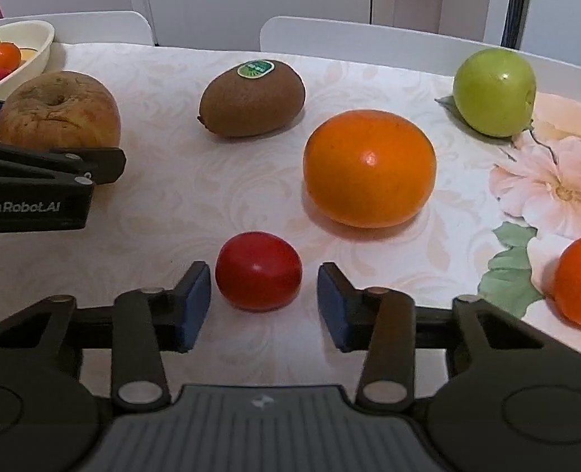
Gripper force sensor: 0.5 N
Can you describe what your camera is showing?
Several round, fruit-like objects in red, orange, brown and green sit on a pale surface with a floral print, with a small dark red ball between the black fingers of my gripper.
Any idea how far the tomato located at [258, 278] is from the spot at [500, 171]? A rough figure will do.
0.16 metres.
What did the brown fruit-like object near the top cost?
I can't tell what it cost from the photo.
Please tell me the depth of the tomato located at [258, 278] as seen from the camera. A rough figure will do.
0.15 metres.
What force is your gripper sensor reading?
My gripper force sensor reads 0.5 N.
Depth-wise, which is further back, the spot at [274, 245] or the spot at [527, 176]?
The spot at [527, 176].
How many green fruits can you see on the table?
I can see one green fruit.
